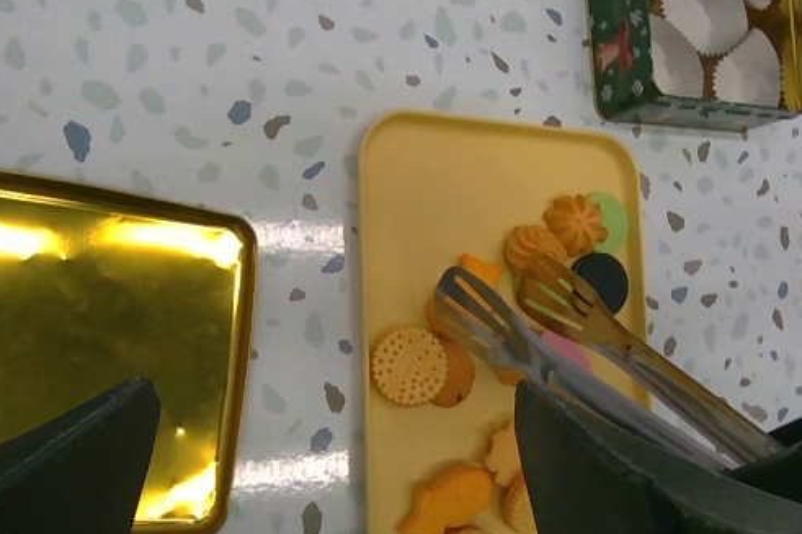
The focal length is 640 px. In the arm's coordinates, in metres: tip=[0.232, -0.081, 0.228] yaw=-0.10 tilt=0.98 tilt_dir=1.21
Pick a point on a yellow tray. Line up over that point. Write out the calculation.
Yellow tray: pixel (450, 182)
Spot straight below the gripper: (204, 363)
Gap right in the picture ≈ 0.153 m
Gap up in the picture ≈ 0.116 m
Picture right, in the arm's axes = (cos(yaw), sin(yaw)) = (cos(-0.10), sin(-0.10)) = (0.995, -0.100)
Picture up, in the arm's axes = (-sin(yaw), cos(yaw)) = (0.100, 0.995)
Move = gap right · picture right + gap up · picture up = 0.153 · (0.995, -0.100) + 0.116 · (0.100, 0.995) = (0.164, 0.100) m
Goal = tip + move = (0.232, -0.081) + (0.164, 0.100) = (0.396, 0.019) m
Length of the move = √(0.164² + 0.100²) = 0.192 m
Already lined up (within 0.02 m)? 0.192 ≥ 0.02, so no
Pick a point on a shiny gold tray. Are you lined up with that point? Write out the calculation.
Shiny gold tray: pixel (18, 294)
Spot straight below the gripper: (204, 363)
Gap right in the picture ≈ -0.092 m
Gap up in the picture ≈ 0.034 m
Picture right, in the arm's axes = (cos(yaw), sin(yaw)) = (cos(-0.10), sin(-0.10)) = (0.995, -0.100)
Picture up, in the arm's axes = (-sin(yaw), cos(yaw)) = (0.100, 0.995)
Move = gap right · picture right + gap up · picture up = -0.092 · (0.995, -0.100) + 0.034 · (0.100, 0.995) = (-0.088, 0.043) m
Goal = tip + move = (0.232, -0.081) + (-0.088, 0.043) = (0.144, -0.038) m
Length of the move = √((-0.088)² + 0.043²) = 0.098 m
Lined up (within 0.02 m)? 0.098 ≥ 0.02, so no
